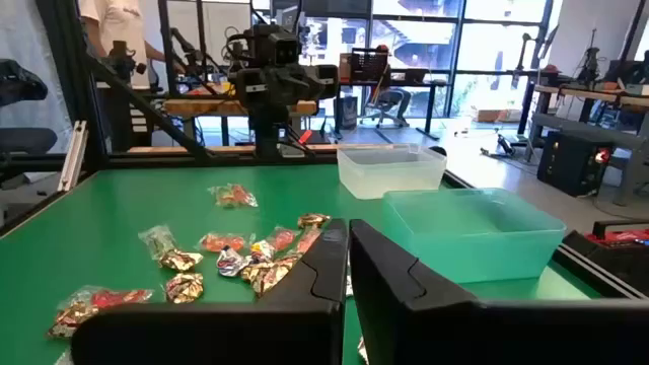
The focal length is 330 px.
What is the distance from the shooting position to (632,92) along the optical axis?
8.218 ft

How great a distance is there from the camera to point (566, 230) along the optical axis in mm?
359

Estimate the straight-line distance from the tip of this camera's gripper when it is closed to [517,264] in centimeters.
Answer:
33.9

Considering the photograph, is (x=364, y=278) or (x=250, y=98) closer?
(x=364, y=278)

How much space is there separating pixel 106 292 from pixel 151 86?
178.3cm

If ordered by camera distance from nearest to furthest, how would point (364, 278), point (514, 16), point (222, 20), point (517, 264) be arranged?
1. point (364, 278)
2. point (517, 264)
3. point (222, 20)
4. point (514, 16)

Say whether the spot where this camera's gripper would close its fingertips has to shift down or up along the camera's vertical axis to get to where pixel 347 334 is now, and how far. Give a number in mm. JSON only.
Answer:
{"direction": "down", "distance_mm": 120}

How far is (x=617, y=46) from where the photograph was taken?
10.182 feet

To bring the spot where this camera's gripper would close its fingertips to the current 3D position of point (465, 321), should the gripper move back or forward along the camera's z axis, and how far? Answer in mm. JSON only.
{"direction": "back", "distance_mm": 68}

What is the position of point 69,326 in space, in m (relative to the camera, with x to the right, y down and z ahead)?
(-0.218, 0.124, 0.281)

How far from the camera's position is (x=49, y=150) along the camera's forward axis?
2237 mm

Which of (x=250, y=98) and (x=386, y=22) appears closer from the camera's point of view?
(x=250, y=98)

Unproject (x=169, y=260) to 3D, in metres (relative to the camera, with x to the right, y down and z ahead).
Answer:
(-0.174, 0.088, 0.374)

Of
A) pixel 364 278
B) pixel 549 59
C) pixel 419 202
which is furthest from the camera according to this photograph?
pixel 549 59

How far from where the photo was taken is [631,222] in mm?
1389

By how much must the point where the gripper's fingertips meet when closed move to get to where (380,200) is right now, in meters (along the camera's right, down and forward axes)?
(0.090, 0.013, 0.473)

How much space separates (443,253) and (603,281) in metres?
0.184

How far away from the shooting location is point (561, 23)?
11.750 feet

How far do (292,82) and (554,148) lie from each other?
3.159 m

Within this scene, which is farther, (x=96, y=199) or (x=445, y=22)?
(x=445, y=22)

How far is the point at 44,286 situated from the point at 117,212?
0.182 meters

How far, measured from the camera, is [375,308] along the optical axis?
0.077 meters

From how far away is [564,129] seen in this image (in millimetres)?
2893

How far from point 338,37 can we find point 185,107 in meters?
2.848

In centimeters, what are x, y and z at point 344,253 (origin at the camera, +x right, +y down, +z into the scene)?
(0.5, 1.7, 7.9)

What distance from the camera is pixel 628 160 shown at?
255.6 cm

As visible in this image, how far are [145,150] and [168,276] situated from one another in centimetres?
51.2
